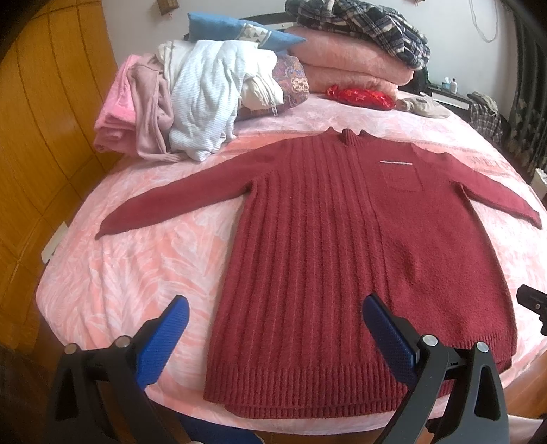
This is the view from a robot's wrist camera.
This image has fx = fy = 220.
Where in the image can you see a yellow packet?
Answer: I can't see the yellow packet here.
Point to the small chest pocket.
Answer: (398,175)
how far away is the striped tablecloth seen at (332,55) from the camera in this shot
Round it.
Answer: I can't tell, because I don't see any striped tablecloth.
Could you estimate how far point (156,216) is from the camera? A rough figure will do.
Answer: About 424 millimeters.
